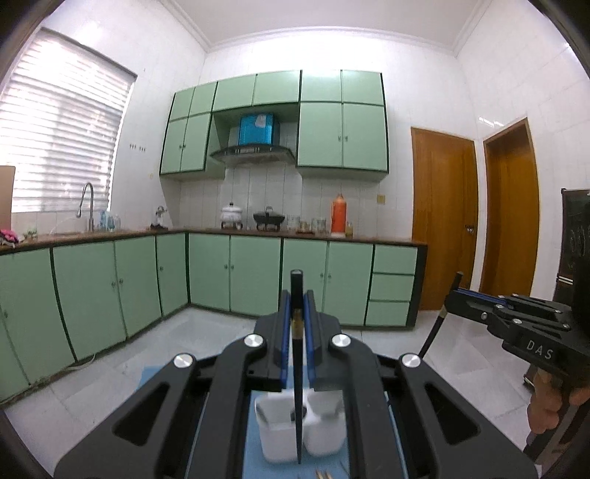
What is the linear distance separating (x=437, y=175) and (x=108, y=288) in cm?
298.2

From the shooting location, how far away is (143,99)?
1.540 metres

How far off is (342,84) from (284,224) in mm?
1421

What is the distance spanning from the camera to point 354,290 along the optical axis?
1.707 m

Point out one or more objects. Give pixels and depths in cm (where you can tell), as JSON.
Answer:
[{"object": "blue mat", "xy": [251, 457]}, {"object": "white two-compartment utensil holder", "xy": [280, 434], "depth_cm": 22.5}, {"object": "black chopstick", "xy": [297, 387]}]

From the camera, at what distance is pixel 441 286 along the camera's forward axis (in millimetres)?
2098

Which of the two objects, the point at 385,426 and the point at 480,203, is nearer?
the point at 385,426

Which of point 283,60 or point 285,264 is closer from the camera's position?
point 285,264

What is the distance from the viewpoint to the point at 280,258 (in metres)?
1.787

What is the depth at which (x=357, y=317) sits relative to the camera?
1724 mm

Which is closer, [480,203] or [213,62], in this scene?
[480,203]

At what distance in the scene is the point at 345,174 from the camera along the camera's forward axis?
194.2cm

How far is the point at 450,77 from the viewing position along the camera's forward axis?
1811 mm

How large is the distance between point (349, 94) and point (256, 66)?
56.28 inches

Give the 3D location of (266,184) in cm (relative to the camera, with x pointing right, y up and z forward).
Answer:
(-31.1, 60.7, 228.4)

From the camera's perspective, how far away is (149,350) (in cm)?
115.0

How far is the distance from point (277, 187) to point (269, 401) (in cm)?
215.2

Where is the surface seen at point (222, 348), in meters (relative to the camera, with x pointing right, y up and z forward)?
(-0.511, -0.717, 1.381)
